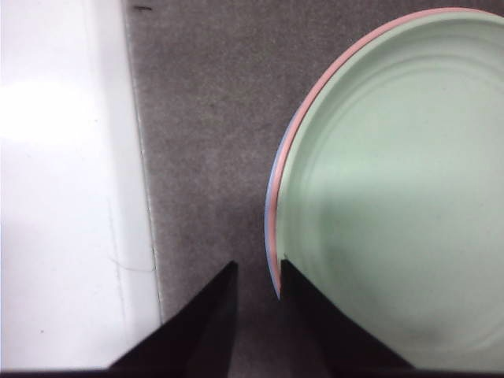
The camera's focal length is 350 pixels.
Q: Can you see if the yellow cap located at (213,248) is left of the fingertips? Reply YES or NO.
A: not in frame
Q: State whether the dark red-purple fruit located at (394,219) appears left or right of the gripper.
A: dark red-purple fruit not found
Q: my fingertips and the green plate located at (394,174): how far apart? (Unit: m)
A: 0.104
